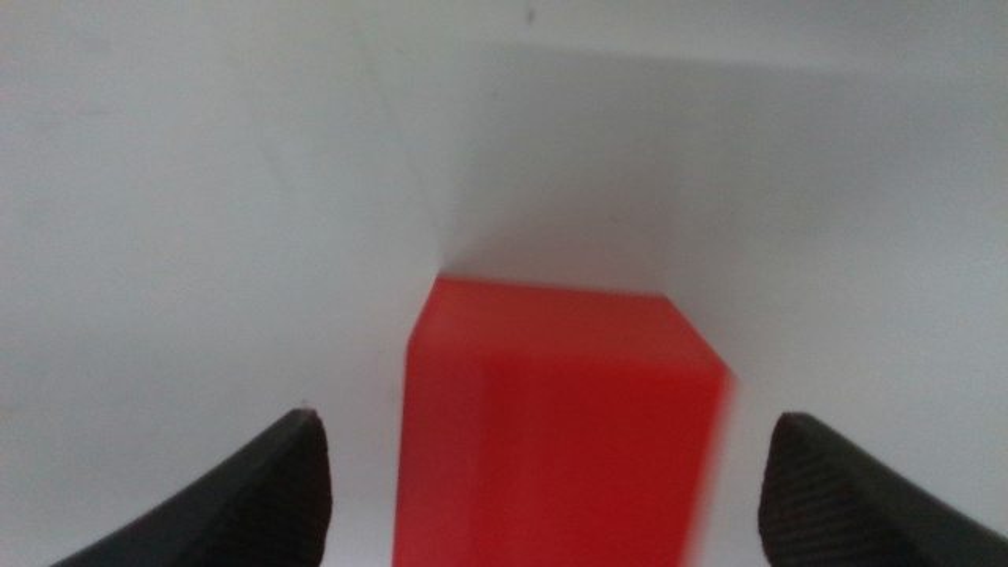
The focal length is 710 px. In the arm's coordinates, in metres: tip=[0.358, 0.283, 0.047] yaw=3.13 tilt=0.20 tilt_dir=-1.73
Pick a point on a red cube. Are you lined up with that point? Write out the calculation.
Red cube: pixel (561, 418)
Going straight down, the gripper lands at: (537, 479)
Gap right in the image ~ 0.004 m
Gap up in the image ~ 0.011 m
Image right, in the arm's axes = (cos(yaw), sin(yaw)) = (cos(3.13), sin(3.13)) = (-1.000, 0.012)
Image up, in the arm's axes = (-sin(yaw), cos(yaw)) = (-0.012, -1.000)
Move = gap right * image right + gap up * image up = 0.004 * (-1.000, 0.012) + 0.011 * (-0.012, -1.000) = (-0.004, -0.011) m
Target = tip + move = (0.358, 0.283) + (-0.004, -0.011) = (0.354, 0.272) m
Length of the move = sqrt((-0.004)**2 + (-0.011)**2) = 0.012 m
Lined up (within 0.02 m)? 0.012 < 0.02, so yes
